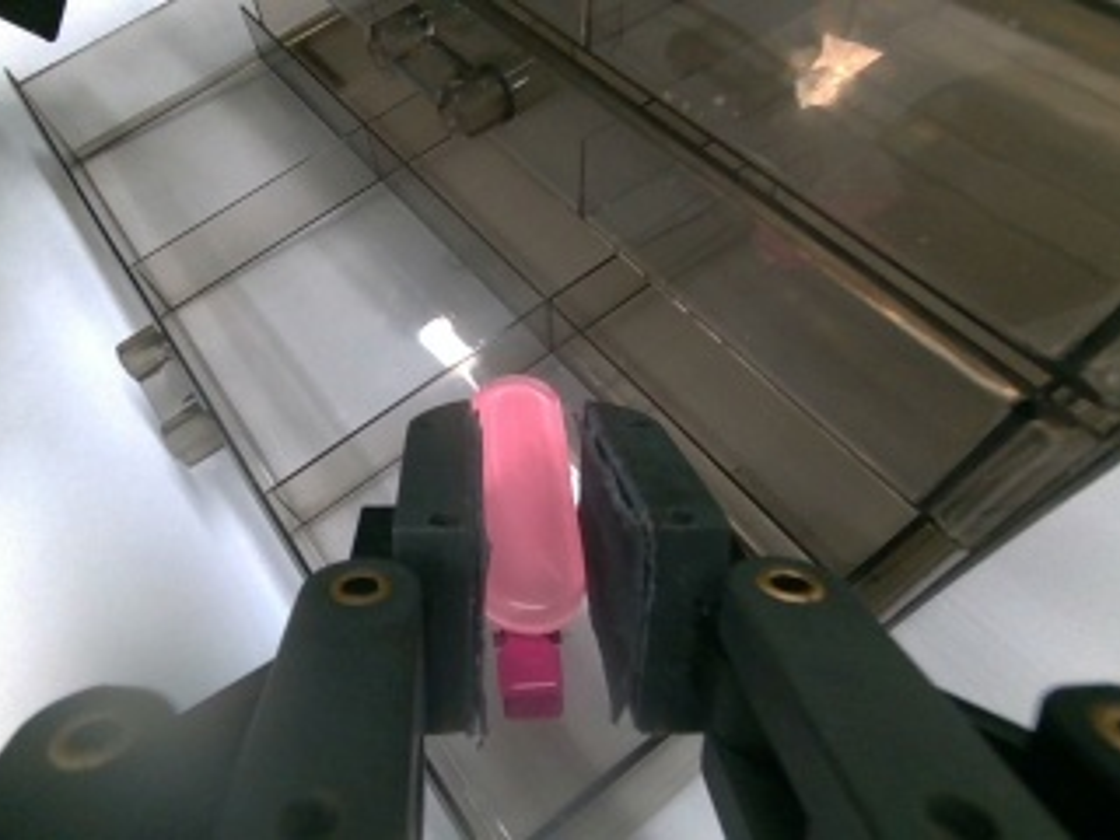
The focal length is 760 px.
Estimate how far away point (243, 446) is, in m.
0.17
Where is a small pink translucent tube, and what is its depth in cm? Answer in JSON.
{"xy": [537, 568], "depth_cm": 8.7}
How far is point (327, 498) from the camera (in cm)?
15.6
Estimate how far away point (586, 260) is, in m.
0.18
